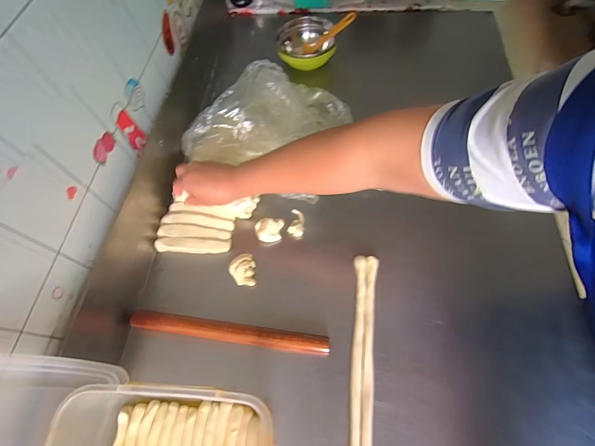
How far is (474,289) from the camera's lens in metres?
0.49

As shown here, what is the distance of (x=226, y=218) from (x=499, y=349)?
0.48 meters

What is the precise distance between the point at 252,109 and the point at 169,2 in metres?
0.31

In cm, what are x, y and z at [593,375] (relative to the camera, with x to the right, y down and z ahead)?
(40.9, 21.1, 43.7)

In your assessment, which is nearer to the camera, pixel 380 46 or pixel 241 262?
pixel 241 262

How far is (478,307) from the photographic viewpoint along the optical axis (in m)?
0.48

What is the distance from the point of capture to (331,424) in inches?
17.09

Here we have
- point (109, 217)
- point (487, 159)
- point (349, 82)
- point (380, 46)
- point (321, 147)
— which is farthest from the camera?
point (349, 82)

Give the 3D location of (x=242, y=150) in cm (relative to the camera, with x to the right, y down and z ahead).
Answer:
(-10.2, -13.5, 58.8)

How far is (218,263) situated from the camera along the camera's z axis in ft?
1.80

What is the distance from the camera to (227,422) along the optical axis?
42.7 cm

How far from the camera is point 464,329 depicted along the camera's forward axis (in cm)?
47.5

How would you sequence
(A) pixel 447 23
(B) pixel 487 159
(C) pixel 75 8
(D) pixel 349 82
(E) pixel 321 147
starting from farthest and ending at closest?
(D) pixel 349 82 → (A) pixel 447 23 → (C) pixel 75 8 → (E) pixel 321 147 → (B) pixel 487 159

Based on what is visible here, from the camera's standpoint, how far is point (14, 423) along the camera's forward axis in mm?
353

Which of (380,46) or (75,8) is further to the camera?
(380,46)

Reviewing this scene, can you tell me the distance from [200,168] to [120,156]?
15.7 cm

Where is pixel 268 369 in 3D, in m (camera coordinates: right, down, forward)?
(-0.043, 0.219, 0.470)

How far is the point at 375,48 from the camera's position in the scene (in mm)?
983

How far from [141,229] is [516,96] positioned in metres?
0.57

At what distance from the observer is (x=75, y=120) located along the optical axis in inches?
17.34

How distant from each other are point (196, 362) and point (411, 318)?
338mm

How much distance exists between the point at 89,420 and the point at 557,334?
0.64 metres
